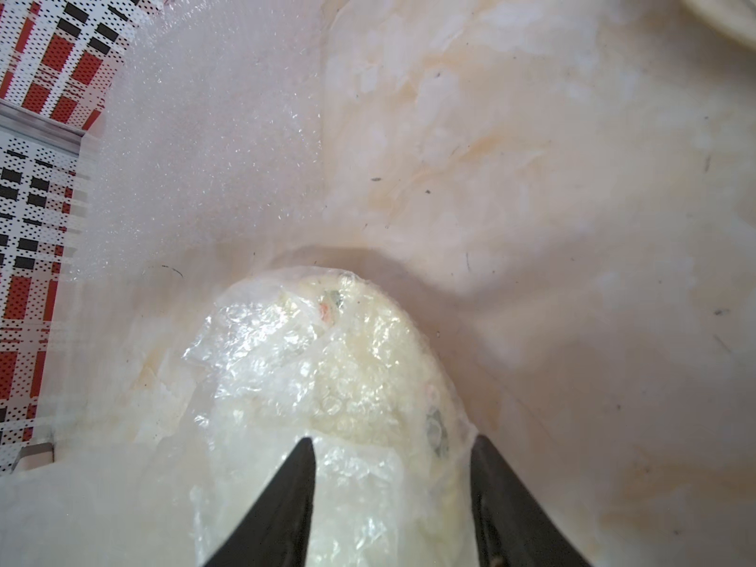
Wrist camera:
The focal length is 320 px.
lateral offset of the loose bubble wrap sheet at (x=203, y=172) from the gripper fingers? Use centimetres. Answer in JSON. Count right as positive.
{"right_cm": -16.7}
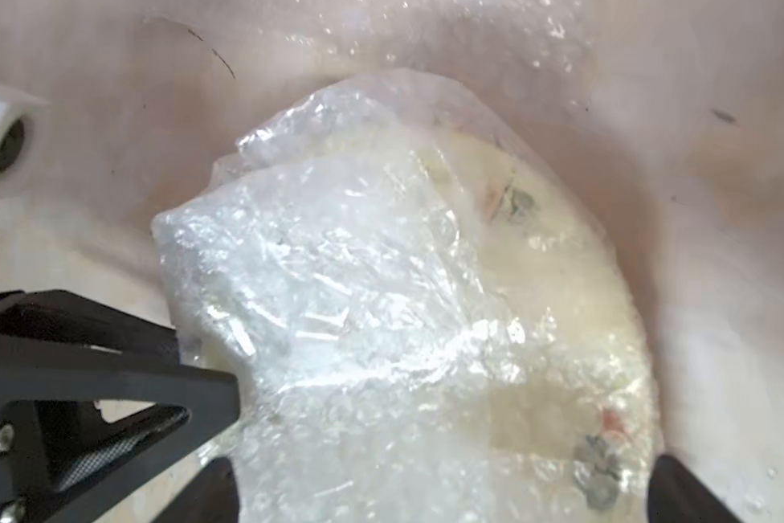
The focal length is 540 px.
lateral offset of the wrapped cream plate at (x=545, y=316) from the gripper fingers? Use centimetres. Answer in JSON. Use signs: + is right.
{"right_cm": 2.9}
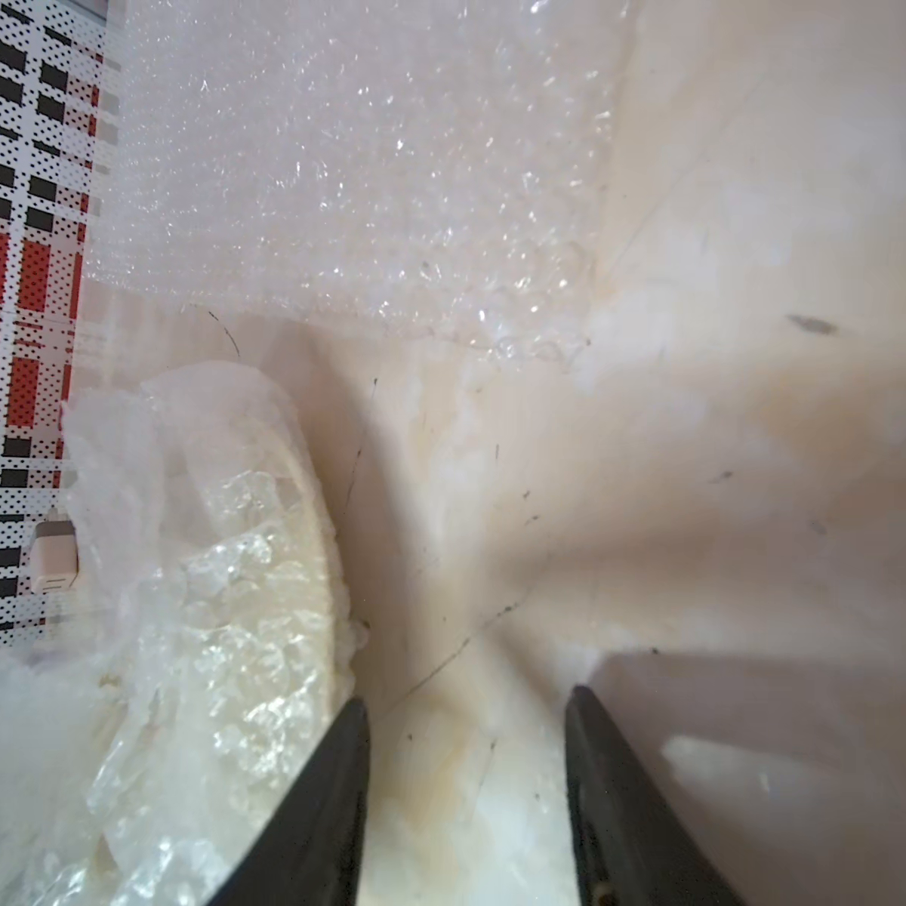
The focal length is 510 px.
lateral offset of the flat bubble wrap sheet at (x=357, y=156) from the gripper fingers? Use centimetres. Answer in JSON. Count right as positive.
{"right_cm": -3.3}
